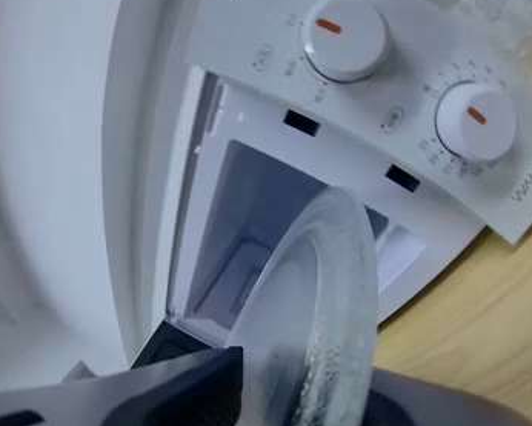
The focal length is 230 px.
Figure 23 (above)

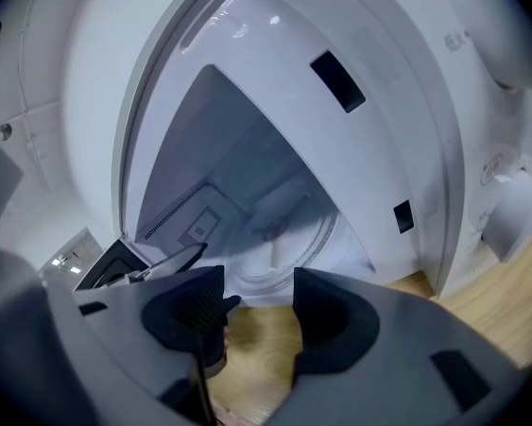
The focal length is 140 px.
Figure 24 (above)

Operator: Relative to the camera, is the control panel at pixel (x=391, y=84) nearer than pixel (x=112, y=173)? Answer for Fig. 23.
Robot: yes
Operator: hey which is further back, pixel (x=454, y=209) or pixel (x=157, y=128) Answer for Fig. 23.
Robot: pixel (x=157, y=128)
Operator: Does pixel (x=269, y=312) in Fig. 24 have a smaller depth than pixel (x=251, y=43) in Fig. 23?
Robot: no
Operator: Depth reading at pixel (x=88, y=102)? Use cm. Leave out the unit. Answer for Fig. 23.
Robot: 56.9
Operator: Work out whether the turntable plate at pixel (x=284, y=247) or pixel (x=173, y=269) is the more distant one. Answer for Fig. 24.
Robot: turntable plate at pixel (x=284, y=247)
